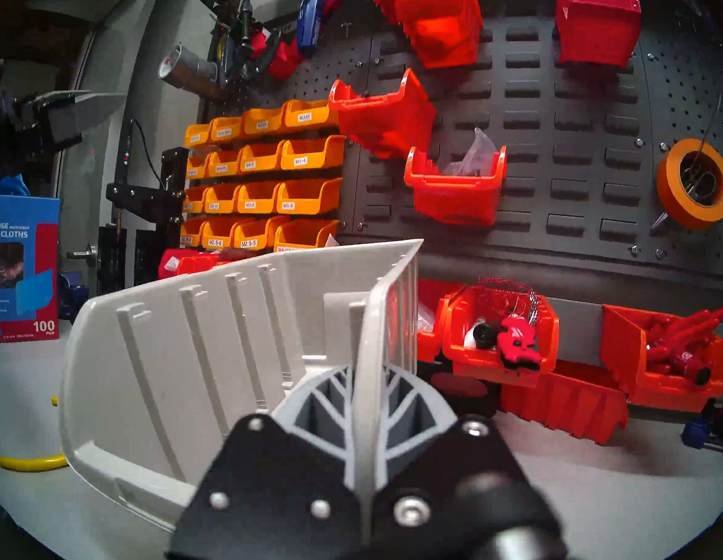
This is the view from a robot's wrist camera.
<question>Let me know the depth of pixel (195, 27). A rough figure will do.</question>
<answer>about 92 centimeters</answer>
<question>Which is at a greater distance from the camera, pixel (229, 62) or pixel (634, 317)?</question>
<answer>pixel (229, 62)</answer>
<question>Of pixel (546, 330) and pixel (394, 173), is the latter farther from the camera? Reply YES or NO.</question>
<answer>YES</answer>
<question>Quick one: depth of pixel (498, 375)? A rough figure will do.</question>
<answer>about 28 centimeters</answer>
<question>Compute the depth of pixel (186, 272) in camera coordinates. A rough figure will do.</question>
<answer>about 50 centimeters</answer>
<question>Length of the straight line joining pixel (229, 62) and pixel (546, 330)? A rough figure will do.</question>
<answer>about 64 centimeters</answer>
